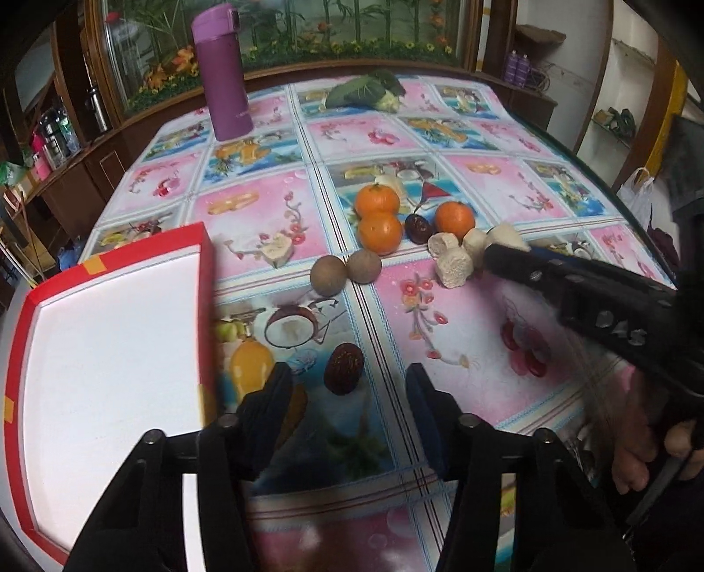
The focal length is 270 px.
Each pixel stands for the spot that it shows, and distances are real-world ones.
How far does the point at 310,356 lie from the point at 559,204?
342 millimetres

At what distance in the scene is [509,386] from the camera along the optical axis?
141mm

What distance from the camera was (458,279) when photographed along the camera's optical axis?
0.584ft

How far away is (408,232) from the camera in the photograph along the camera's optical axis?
20.3 centimetres

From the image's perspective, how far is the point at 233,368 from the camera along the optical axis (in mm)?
152

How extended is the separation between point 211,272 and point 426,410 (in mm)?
173

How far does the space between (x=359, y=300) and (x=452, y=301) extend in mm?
64

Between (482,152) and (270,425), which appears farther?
(482,152)

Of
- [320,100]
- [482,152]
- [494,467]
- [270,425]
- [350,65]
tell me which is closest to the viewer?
[494,467]

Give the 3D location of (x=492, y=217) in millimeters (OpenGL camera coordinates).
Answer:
(138, 78, -228)

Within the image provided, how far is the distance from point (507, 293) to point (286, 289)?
16.3 centimetres

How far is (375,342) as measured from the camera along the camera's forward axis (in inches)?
6.37

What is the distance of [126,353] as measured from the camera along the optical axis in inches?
5.71

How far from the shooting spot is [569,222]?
0.770ft

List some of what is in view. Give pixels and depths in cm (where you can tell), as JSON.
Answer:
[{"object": "red box", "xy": [110, 352]}, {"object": "date", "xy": [343, 368], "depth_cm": 13.7}]

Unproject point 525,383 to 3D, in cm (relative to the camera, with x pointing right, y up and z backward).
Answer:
(11.3, -5.5, -14.1)

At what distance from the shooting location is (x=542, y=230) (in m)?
0.22

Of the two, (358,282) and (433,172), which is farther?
(433,172)
